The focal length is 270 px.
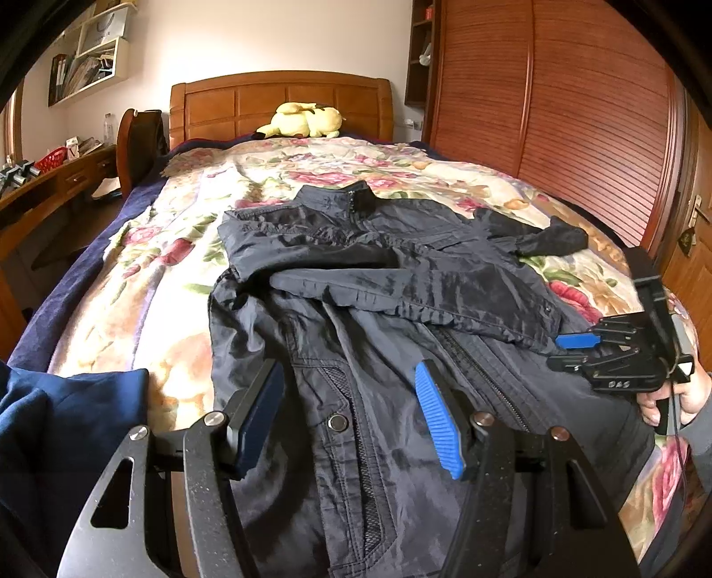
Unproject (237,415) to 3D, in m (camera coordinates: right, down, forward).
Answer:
(-0.035, 0.036, 0.075)

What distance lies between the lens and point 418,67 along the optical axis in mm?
1352

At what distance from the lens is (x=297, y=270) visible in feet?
0.96

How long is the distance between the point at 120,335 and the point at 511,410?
0.41 meters

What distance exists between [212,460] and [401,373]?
186mm

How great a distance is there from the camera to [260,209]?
45.1 cm

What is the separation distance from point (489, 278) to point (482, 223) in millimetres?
220

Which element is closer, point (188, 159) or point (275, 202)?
point (275, 202)

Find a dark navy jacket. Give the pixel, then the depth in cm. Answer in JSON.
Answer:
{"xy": [401, 320], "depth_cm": 27.3}

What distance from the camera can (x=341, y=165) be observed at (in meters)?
0.98

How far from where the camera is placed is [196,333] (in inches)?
10.17

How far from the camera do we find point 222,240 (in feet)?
1.27

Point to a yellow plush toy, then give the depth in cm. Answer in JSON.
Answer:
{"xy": [303, 122], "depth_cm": 120.7}

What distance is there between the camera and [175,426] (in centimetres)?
17.4

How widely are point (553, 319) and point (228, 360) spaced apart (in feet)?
1.20

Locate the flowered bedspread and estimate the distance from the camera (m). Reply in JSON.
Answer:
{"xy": [147, 285], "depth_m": 0.317}

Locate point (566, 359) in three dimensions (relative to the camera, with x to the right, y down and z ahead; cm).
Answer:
(22.8, 6.3, 21.7)

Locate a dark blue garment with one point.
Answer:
(58, 427)

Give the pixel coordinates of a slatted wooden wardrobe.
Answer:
(570,116)

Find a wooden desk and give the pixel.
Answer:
(49, 187)

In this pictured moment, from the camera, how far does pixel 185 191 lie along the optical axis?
71.1 centimetres

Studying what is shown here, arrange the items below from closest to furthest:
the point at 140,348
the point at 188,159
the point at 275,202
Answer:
the point at 140,348 < the point at 275,202 < the point at 188,159
